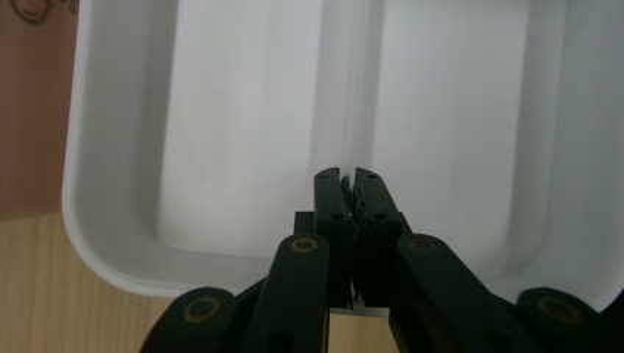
The spot at (577,150) and the tray @ (220,111): distance?
a) 0.084 m
b) 0.174 m
Answer: b)
Can you tell how far the spot at (577,150) is from the camera?
a) 0.148 m
b) 0.265 m
Answer: a)
Less than 0.22 m from the camera: is that where the tray @ (220,111) is?
a) No
b) Yes
Answer: b)
Estimate the camera's range to the spot at (558,247).
a) 0.221 m
b) 0.148 m
c) 0.099 m
Answer: b)
